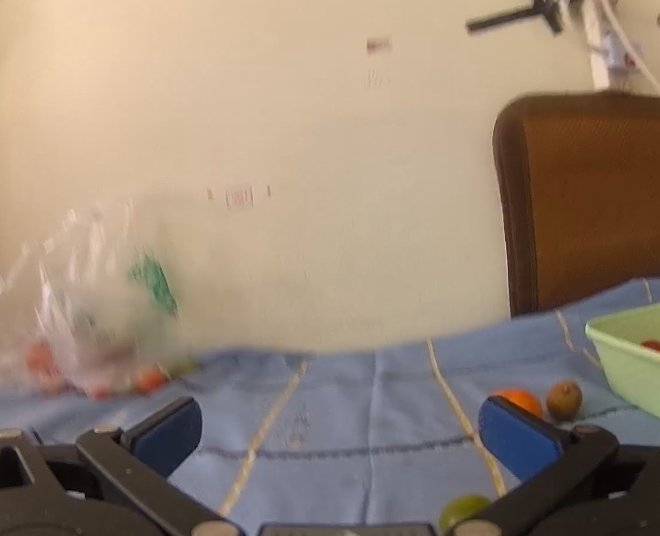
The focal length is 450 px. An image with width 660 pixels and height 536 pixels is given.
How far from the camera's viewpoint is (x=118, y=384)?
442 millimetres

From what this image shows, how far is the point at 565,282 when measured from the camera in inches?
19.40

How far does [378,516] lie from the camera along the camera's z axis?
204 mm

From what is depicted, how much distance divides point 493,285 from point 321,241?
0.22 m

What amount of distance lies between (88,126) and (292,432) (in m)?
0.51

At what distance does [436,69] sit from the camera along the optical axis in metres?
0.50

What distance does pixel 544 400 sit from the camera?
0.993 ft

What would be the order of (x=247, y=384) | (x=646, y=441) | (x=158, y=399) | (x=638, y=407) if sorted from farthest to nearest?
(x=247, y=384) > (x=158, y=399) > (x=638, y=407) > (x=646, y=441)

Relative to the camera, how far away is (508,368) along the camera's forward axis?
398mm

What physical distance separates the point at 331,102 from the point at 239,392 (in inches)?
13.94

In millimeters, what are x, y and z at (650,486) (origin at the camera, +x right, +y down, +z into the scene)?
(57, 38, 56)

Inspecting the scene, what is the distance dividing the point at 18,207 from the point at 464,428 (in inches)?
27.00

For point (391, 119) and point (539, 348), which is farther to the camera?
point (391, 119)

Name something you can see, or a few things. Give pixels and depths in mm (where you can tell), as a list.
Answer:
- blue cloth [346, 425]: 329 mm
- green lime [462, 508]
- brown fruit [563, 399]: 265 mm

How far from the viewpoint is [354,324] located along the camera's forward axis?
0.54m

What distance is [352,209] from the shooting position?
53.0 centimetres

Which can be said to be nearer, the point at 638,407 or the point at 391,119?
the point at 638,407

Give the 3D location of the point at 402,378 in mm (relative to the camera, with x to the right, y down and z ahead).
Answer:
(72, 110, 430)
